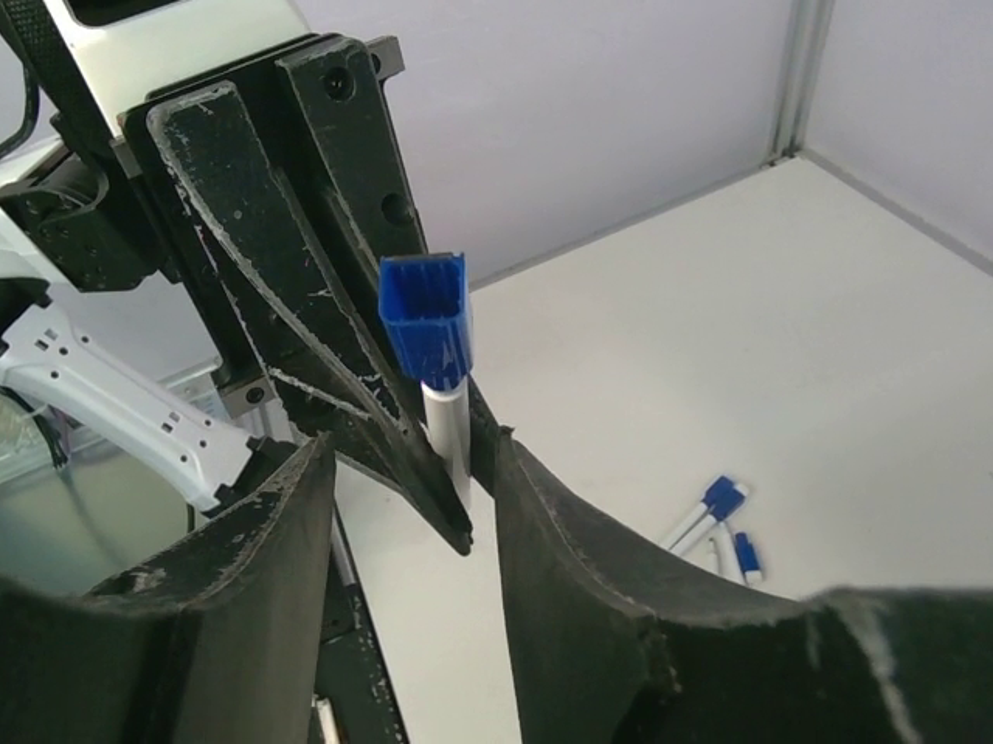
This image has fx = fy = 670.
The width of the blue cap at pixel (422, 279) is 1.3 cm.
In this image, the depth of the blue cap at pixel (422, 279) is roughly 10.5 cm.
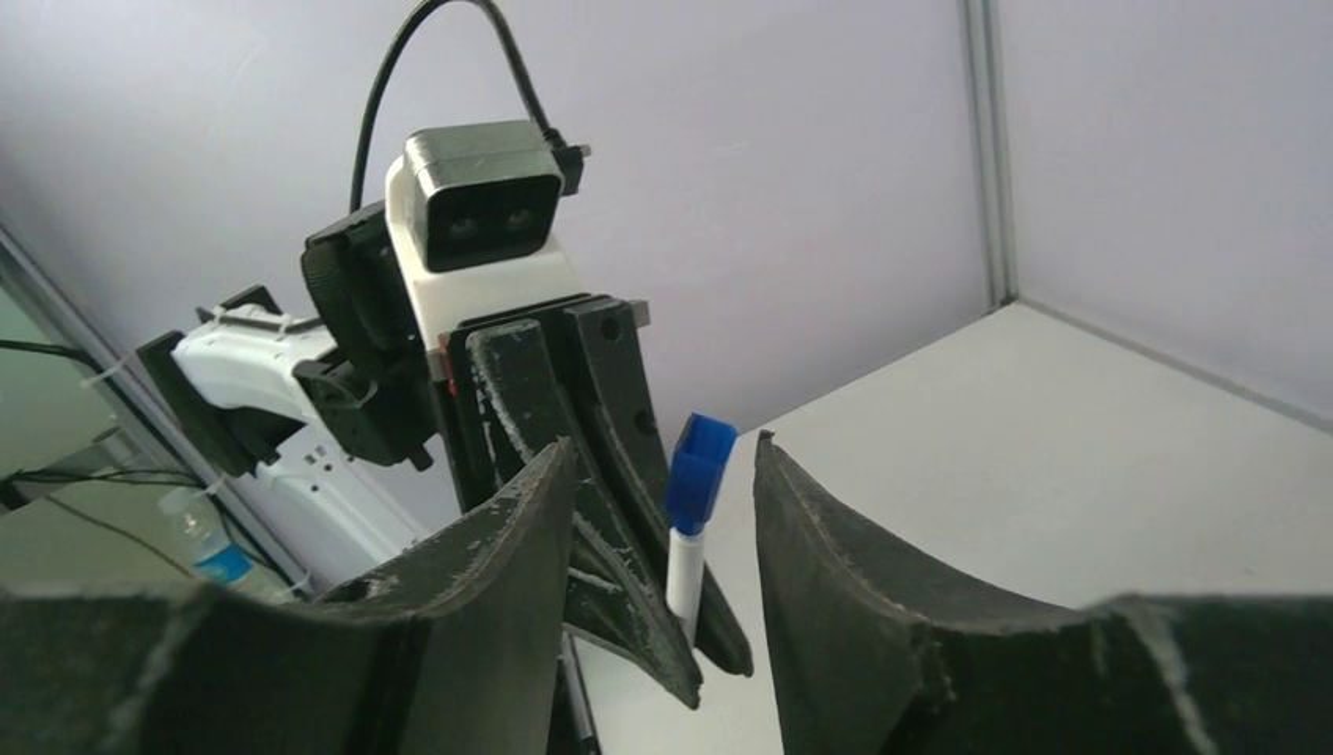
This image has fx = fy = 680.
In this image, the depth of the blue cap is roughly 15.5 cm.
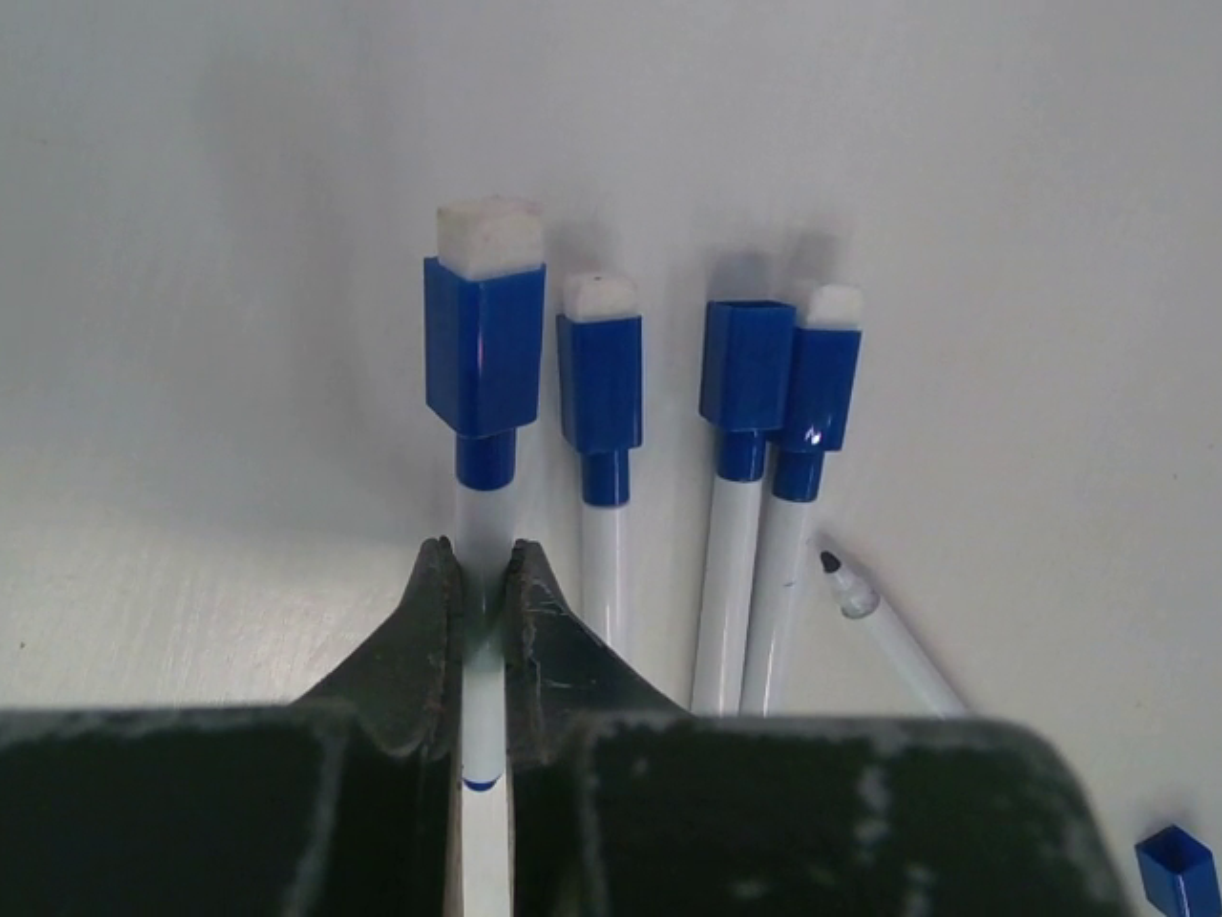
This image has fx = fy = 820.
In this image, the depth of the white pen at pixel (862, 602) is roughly 17.4 cm.
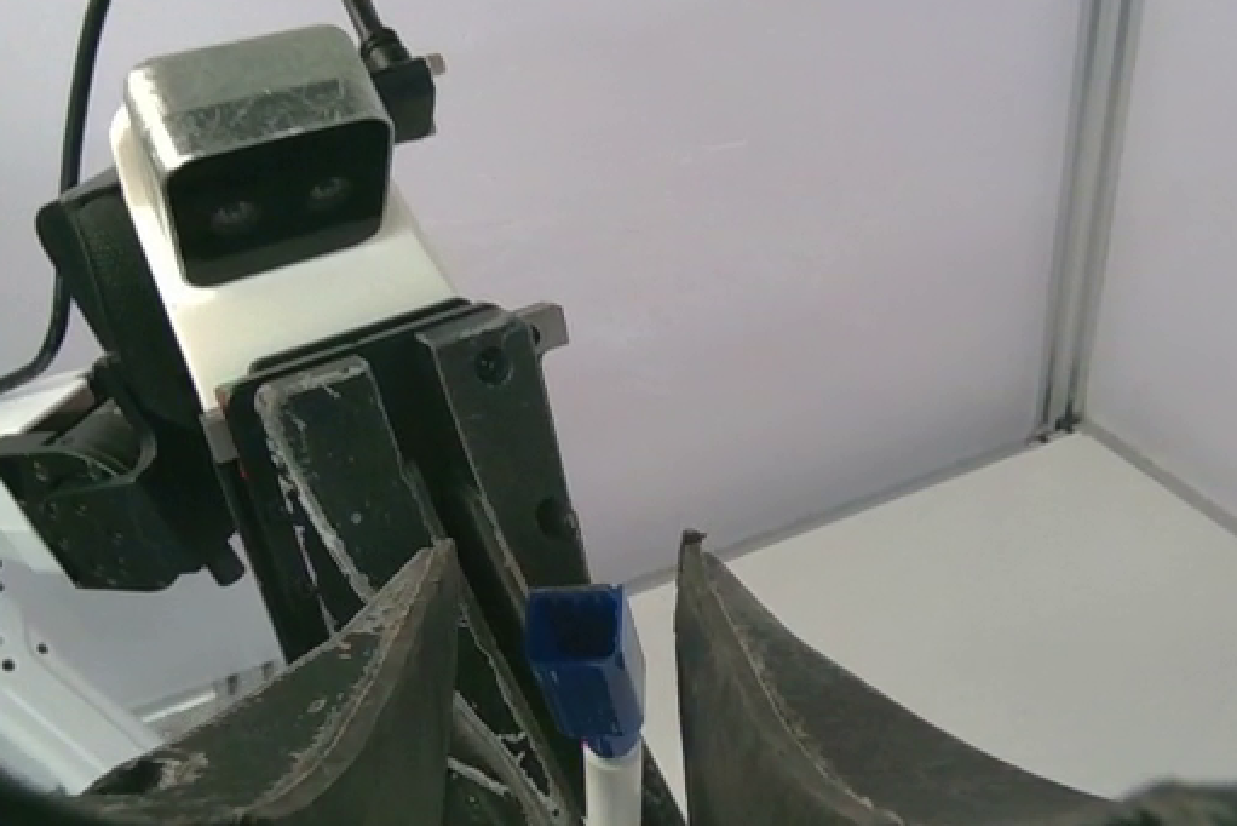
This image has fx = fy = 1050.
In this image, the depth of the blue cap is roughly 14.1 cm.
